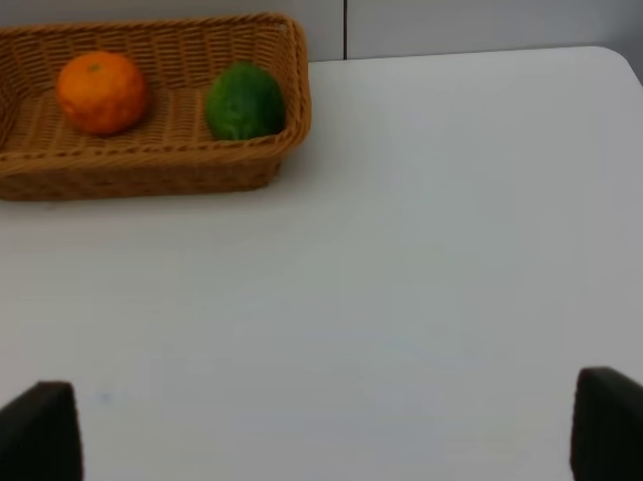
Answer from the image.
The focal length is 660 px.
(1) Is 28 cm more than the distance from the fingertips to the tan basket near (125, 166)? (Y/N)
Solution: N
